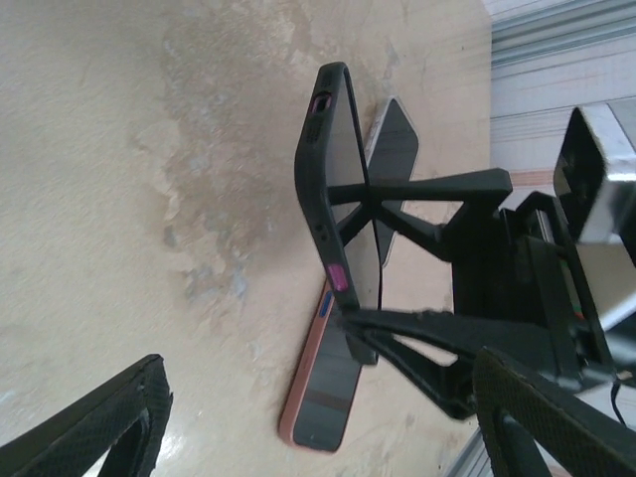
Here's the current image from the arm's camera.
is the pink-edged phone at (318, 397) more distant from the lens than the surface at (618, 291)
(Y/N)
Y
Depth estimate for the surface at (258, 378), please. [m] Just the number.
0.244
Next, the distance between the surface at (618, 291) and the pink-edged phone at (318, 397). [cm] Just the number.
19.6
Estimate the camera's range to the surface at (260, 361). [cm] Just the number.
24.6
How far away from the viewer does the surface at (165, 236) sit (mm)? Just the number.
191
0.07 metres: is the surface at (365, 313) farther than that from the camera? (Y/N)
Y
